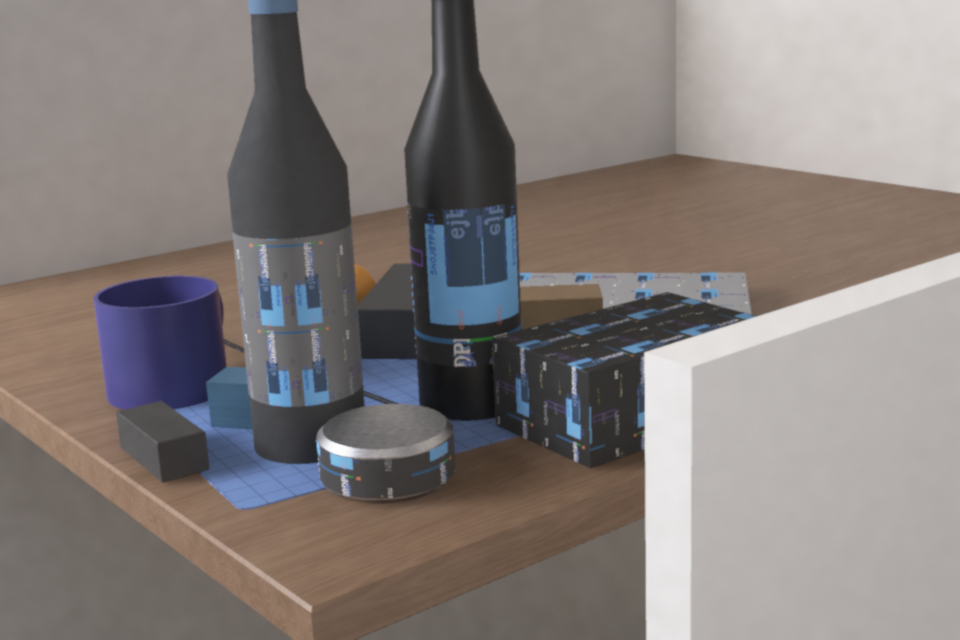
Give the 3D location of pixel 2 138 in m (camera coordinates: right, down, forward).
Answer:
(-0.481, -0.183, 1.302)

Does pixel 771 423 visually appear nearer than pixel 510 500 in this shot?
Yes

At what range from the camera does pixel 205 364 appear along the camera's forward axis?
0.96 metres

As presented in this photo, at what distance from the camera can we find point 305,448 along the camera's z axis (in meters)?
0.84

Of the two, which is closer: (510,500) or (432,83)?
(510,500)

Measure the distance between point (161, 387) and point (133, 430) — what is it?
0.10 meters

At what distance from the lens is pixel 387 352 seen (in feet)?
3.41

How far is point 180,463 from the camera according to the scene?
2.703 feet

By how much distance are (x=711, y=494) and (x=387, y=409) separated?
439 mm

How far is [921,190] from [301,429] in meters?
1.03

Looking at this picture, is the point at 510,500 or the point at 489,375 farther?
the point at 489,375

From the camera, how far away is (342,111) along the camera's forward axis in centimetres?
154.4

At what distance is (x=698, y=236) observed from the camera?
4.612ft

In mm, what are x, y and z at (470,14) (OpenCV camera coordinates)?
(-6, -201, 851)

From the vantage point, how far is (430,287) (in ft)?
2.90

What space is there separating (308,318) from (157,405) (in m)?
0.14

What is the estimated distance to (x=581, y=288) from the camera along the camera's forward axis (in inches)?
40.49
